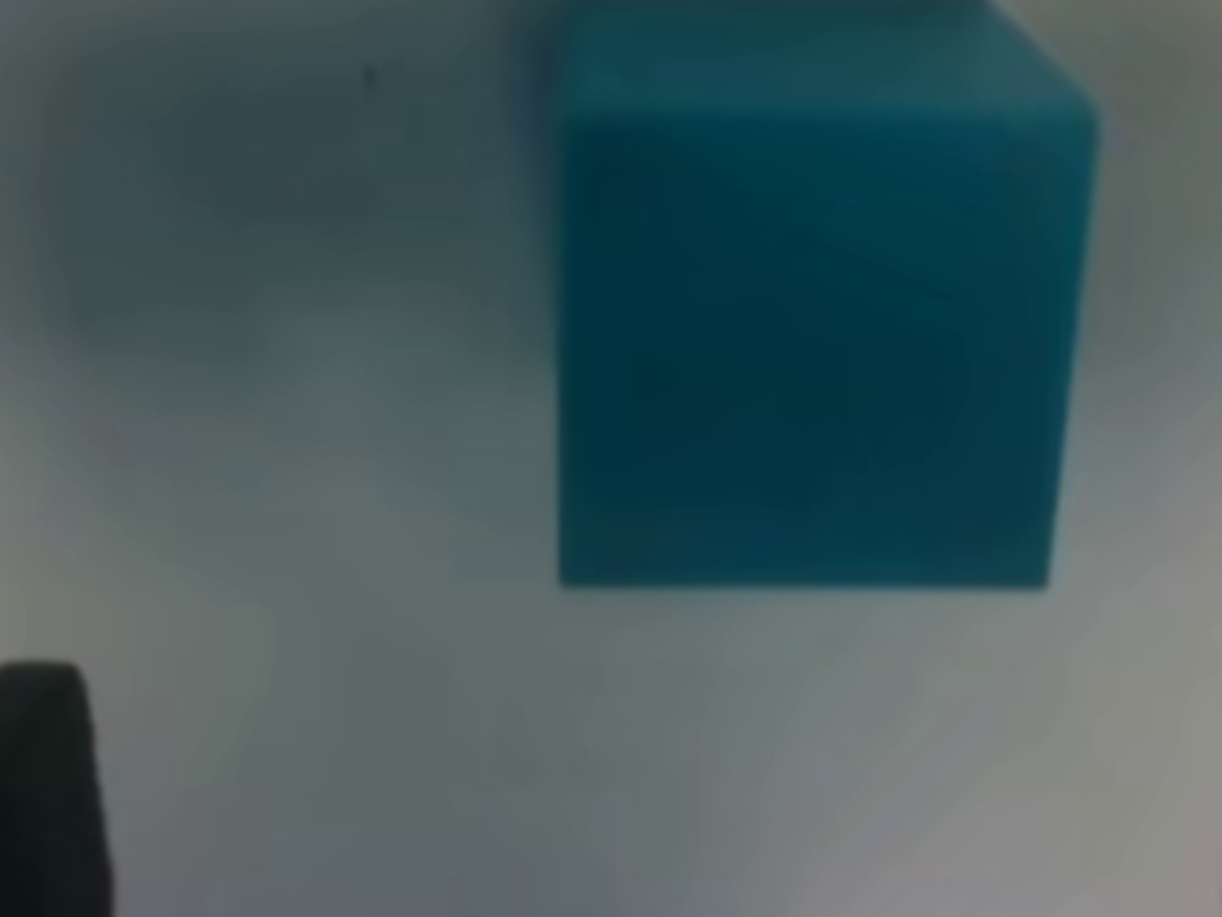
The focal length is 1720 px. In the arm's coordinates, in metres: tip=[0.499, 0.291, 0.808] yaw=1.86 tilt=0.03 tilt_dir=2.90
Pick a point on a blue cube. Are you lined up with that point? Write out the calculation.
Blue cube: pixel (824, 197)
Going straight down, the gripper lands at: (682, 567)
Error right in the image ≈ 0.011 m
Error up in the image ≈ 0.031 m
Image right, in the arm's axes = (cos(yaw), sin(yaw)) = (cos(1.86), sin(1.86)) = (-0.285, 0.958)
Image up, in the arm's axes = (-sin(yaw), cos(yaw)) = (-0.958, -0.285)
Move = error right × image right + error up × image up = 0.011 × (-0.285, 0.958) + 0.031 × (-0.958, -0.285) = (-0.033, 0.002) m
Target = tip + move = (0.499, 0.291) + (-0.033, 0.002) = (0.466, 0.293) m
Length of the move = √((-0.033)² + 0.002²) = 0.033 m
Lined up (within 0.02 m)? 0.033 ≥ 0.02, so no
